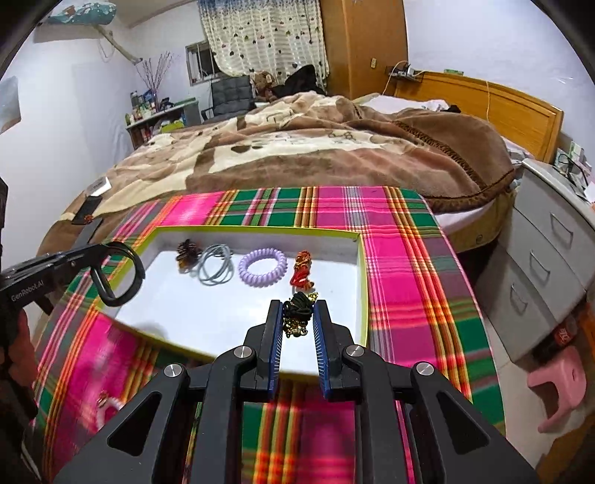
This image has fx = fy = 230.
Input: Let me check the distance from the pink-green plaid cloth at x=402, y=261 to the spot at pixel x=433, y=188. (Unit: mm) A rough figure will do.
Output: 390
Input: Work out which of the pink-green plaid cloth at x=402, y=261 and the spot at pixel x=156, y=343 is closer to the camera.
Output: spot at pixel x=156, y=343
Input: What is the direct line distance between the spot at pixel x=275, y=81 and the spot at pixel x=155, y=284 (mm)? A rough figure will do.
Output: 2493
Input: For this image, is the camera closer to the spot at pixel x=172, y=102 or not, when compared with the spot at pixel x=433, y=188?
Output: No.
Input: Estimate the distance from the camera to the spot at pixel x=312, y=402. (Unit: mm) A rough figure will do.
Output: 146
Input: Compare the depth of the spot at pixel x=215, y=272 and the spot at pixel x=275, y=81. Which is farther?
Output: spot at pixel x=275, y=81
